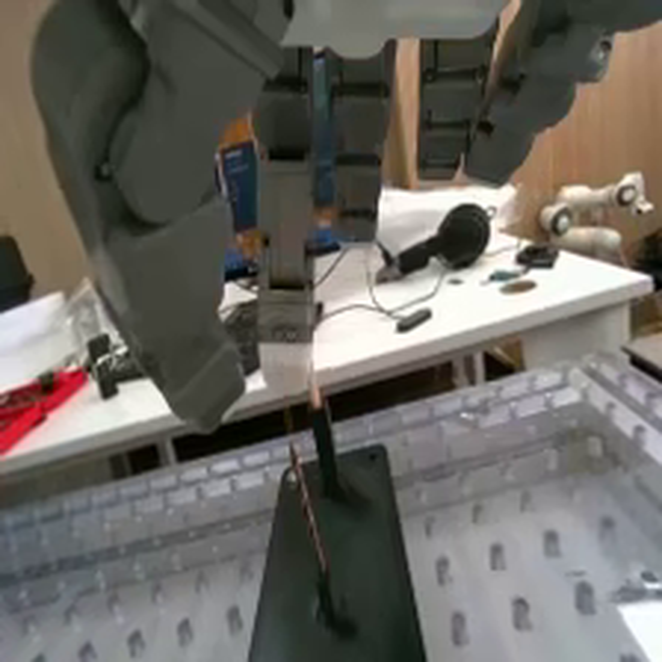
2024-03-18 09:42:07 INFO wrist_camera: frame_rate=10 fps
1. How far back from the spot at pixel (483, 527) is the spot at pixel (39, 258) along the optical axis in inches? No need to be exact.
97 inches
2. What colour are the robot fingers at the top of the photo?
Dark grey
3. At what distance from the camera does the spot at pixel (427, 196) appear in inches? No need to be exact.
40 inches
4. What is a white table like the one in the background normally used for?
Working and putting things on
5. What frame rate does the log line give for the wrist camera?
The log line gives a frame rate of 10 fps.
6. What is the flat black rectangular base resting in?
The black base is resting in a clear plastic container.
